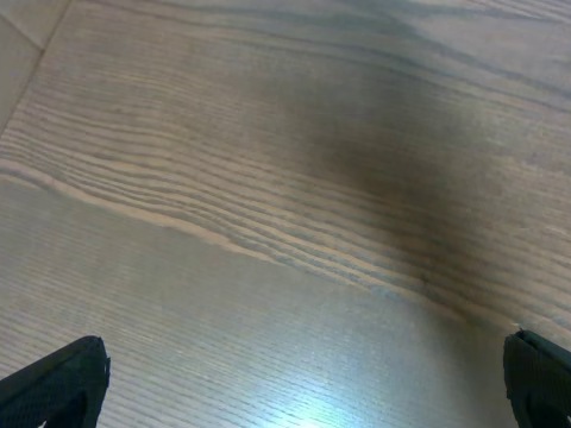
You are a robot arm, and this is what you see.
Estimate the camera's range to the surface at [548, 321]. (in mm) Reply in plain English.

The surface at [548, 321] appears at a camera distance of 284 mm.

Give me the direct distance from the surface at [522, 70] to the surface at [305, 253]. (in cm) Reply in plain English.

The direct distance between the surface at [522, 70] and the surface at [305, 253] works out to 26 cm.

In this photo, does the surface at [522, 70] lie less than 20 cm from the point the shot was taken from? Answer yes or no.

no

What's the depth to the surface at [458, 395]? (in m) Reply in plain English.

The camera is separated from the surface at [458, 395] by 0.28 m.

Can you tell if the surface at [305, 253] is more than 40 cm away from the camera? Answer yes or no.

no

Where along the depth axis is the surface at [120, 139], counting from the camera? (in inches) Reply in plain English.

In camera coordinates, the surface at [120, 139] has a depth of 15 in.

